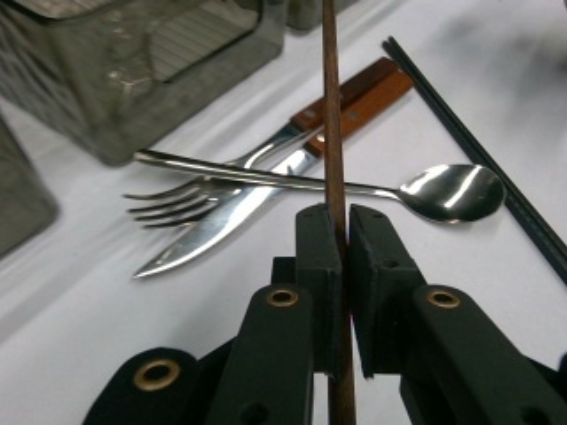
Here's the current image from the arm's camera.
point-to-point distance the surface at (482, 218)–the surface at (417, 112): 9 cm.
point-to-point distance the surface at (512, 262)–the surface at (465, 324): 15 cm.
point-to-point distance the surface at (279, 112)–the surface at (73, 181): 12 cm.
